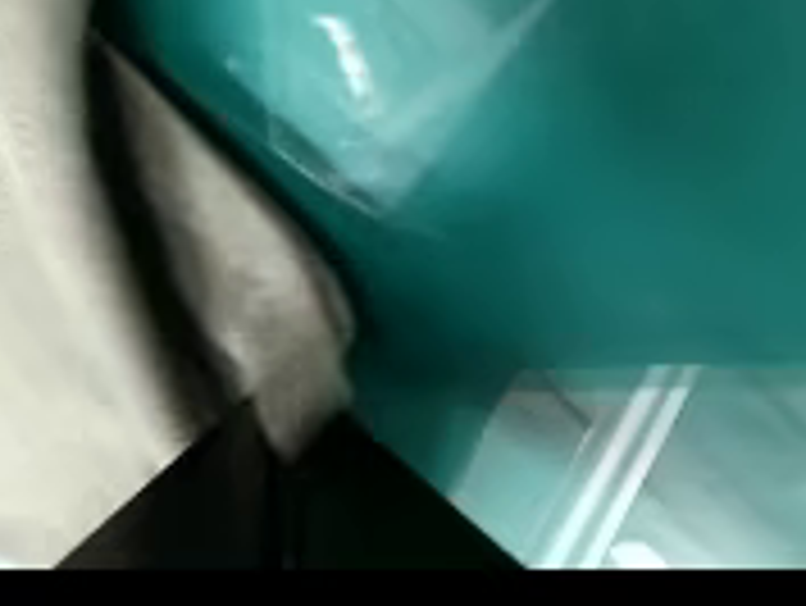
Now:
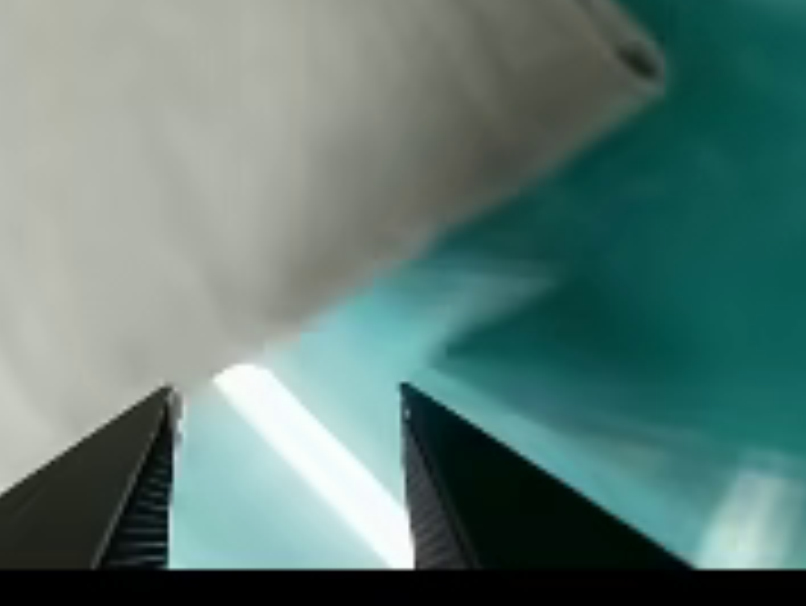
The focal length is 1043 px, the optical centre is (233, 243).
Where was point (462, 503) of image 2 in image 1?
on the gripper
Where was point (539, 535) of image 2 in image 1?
on the gripper
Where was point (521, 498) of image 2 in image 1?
on the gripper
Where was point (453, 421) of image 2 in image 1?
on the gripper
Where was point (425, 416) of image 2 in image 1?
on the gripper
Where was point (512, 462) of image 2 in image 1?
on the gripper
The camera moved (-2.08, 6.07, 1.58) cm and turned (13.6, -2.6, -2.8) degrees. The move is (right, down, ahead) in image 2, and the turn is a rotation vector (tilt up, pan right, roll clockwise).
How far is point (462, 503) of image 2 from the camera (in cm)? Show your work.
Match in image 1: it moves with the camera, so can't triangulate
Estimated depth ≈ 15.0 cm
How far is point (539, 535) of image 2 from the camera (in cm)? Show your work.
Match in image 1: it moves with the camera, so can't triangulate
Estimated depth ≈ 13.3 cm
